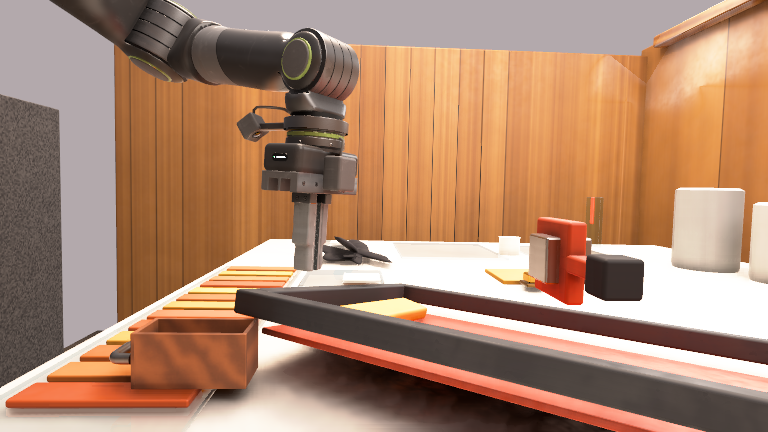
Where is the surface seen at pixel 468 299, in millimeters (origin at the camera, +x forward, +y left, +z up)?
(786, -146, -145)

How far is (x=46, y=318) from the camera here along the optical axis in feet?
8.082

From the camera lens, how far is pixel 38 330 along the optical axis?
2.404 metres

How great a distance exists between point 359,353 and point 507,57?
8.056 ft

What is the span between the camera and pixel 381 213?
2597 millimetres

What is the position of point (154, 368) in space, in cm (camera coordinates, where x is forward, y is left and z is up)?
(47.9, 24.2, -16.1)

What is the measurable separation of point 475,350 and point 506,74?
2.463 m

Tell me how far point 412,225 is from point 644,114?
1498mm

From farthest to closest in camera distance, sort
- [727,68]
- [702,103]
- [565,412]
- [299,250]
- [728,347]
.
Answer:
[702,103], [727,68], [728,347], [299,250], [565,412]

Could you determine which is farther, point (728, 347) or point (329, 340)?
point (728, 347)

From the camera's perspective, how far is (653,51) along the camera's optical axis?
2.573 meters

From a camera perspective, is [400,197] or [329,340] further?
[400,197]

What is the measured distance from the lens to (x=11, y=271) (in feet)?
7.247

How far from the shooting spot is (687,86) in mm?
2298

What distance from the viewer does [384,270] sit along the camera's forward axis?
1305 millimetres

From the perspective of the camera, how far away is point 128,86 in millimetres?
2486

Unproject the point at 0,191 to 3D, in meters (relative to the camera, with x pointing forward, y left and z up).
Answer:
(2.132, 1.801, 0.115)

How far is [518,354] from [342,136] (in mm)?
276

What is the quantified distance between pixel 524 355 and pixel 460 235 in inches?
89.98

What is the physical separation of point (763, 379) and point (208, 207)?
2.474m

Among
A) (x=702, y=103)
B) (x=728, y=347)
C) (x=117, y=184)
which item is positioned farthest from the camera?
(x=117, y=184)

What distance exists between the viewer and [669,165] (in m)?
2.421
